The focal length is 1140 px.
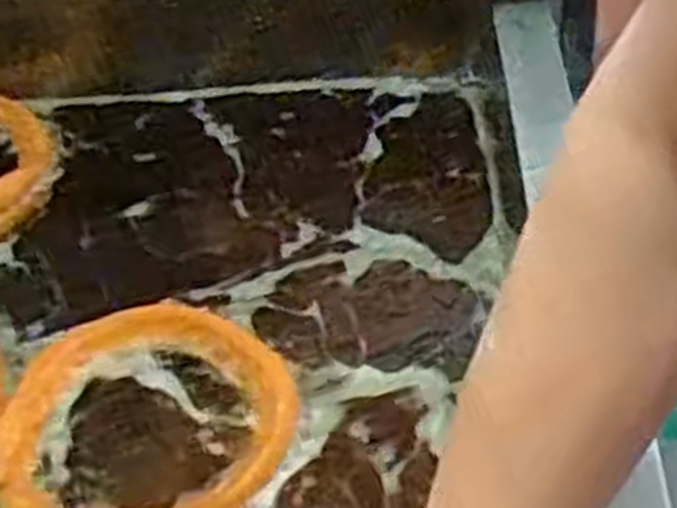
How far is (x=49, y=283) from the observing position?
76.8cm

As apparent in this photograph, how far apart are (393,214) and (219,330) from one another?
0.495 feet

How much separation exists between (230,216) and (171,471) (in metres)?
0.21

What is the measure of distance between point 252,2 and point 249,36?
32 millimetres

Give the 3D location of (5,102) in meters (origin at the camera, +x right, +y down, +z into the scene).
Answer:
(-0.250, -0.115, 0.917)

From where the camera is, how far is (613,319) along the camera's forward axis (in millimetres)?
346

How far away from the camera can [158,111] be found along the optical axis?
90.2cm

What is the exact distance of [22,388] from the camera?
0.68 meters

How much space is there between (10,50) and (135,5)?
0.376ft

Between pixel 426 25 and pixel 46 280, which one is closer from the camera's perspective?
pixel 46 280

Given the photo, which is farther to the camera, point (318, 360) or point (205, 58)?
point (205, 58)

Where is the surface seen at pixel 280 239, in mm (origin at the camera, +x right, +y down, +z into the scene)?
(-37, -9, 779)

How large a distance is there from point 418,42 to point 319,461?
37.2 cm

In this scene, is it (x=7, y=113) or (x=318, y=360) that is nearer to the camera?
(x=318, y=360)

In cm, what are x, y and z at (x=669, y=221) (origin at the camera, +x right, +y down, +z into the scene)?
(10.2, -1.0, 34.1)

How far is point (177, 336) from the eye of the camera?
0.71 meters

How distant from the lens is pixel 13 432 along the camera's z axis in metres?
0.65

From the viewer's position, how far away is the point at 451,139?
0.85 m

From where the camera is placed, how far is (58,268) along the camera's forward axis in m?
0.78

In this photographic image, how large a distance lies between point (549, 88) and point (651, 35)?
1.417ft

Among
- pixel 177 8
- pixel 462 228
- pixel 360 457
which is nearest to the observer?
pixel 360 457

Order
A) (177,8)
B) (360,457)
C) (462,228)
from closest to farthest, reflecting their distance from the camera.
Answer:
(360,457), (462,228), (177,8)

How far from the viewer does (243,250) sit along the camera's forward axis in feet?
2.59
